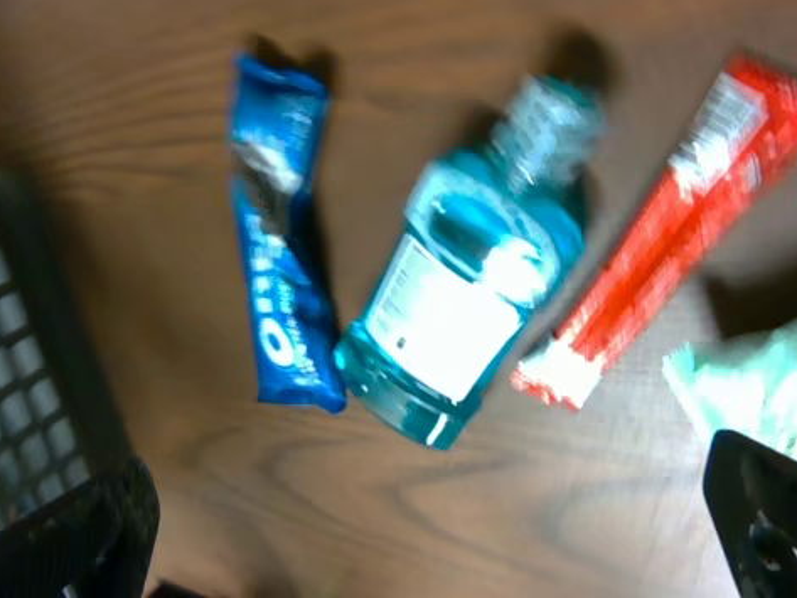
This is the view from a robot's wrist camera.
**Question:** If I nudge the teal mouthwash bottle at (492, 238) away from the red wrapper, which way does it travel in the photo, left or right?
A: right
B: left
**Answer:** B

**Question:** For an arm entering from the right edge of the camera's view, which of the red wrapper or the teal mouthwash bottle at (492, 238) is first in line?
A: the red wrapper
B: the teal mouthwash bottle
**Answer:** A

